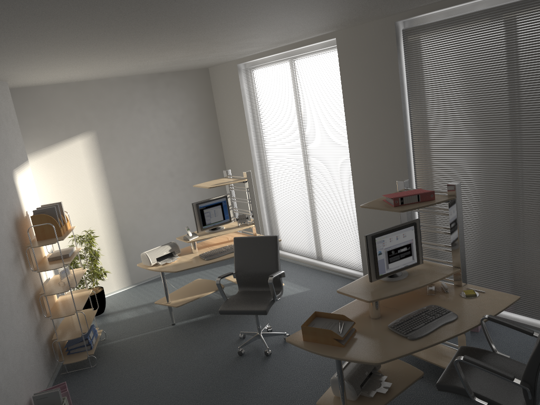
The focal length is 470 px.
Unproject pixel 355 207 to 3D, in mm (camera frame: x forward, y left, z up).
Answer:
(5613, -1029, -60)

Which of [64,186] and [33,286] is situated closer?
[33,286]

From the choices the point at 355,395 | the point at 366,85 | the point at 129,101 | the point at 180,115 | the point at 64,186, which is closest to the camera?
the point at 355,395

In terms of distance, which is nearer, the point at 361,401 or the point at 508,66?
the point at 361,401

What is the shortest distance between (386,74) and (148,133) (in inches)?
144

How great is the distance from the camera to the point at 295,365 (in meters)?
4.30

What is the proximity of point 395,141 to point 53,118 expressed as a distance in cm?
433

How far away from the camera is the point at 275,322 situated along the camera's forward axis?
516 cm

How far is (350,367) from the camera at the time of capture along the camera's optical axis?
11.1 feet

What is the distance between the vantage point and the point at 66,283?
15.8ft

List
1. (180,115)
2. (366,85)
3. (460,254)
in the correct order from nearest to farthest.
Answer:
1. (460,254)
2. (366,85)
3. (180,115)

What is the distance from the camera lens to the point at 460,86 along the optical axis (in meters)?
4.27

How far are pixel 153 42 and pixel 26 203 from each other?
232cm

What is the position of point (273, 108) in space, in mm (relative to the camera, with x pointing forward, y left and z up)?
(6669, -49, 1335)

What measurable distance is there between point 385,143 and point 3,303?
3.94m

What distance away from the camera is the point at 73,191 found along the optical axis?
6316 millimetres

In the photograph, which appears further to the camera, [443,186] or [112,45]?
[443,186]

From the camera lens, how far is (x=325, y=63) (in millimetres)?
5657

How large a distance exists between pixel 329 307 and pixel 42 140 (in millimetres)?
4183

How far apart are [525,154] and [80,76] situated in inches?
193

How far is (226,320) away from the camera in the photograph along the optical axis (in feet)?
17.6

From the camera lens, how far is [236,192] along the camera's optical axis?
7.69 m

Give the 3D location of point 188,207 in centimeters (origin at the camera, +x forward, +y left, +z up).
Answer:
(739, 129, -8)
